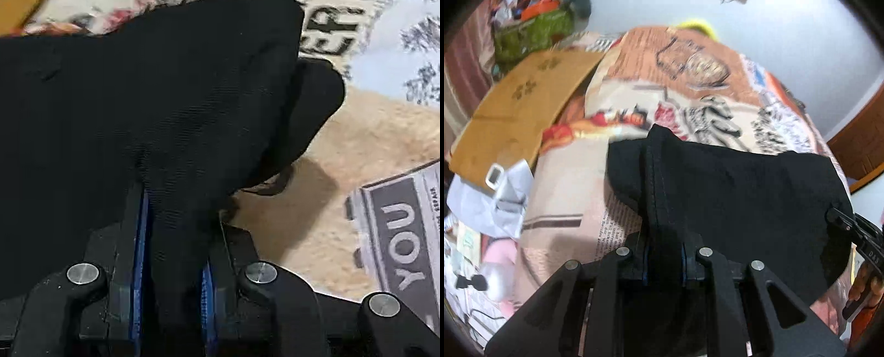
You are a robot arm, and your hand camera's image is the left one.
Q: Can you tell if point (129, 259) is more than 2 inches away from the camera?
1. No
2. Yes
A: 2
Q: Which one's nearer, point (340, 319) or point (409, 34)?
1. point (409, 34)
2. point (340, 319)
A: 2
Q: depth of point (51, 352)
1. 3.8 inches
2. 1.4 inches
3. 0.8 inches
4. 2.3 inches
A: 4
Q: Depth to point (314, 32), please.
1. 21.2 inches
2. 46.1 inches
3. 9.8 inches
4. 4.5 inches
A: 3
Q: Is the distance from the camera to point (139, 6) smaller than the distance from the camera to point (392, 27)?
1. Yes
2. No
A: 2
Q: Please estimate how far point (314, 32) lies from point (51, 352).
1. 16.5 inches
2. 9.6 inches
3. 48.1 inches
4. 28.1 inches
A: 2
